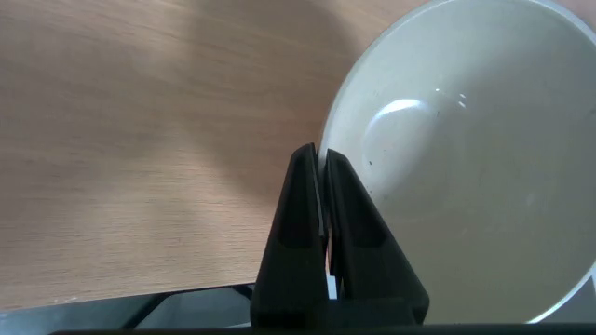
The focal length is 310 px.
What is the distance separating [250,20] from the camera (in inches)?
6.70

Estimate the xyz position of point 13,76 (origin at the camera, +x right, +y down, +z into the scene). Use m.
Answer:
(-0.106, -0.035, 0.112)

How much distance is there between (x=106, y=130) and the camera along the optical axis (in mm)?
125

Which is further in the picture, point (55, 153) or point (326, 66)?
point (326, 66)

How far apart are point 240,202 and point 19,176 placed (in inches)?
3.33

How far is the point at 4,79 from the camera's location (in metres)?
0.11

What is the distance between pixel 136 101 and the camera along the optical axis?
0.434ft

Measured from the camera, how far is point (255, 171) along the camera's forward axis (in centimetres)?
15.6

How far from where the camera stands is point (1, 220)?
104 millimetres

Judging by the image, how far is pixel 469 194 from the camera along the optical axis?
0.17 m

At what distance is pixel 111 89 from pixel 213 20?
6.4 cm

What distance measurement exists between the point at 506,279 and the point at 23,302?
7.87 inches

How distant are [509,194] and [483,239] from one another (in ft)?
0.09

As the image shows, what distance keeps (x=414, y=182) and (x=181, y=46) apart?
141 millimetres

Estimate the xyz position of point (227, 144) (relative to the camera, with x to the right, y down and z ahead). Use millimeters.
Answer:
(-35, -13, 151)

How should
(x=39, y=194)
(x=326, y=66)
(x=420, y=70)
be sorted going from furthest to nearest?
(x=326, y=66), (x=420, y=70), (x=39, y=194)

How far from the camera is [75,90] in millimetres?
121

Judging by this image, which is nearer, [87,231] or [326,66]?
[87,231]

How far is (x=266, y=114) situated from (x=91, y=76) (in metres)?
0.08

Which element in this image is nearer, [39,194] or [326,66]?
[39,194]

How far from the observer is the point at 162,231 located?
0.13 m

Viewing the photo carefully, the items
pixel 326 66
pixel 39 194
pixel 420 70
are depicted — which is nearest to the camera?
pixel 39 194

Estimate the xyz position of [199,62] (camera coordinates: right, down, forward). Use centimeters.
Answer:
(-4.9, -5.3, 15.0)
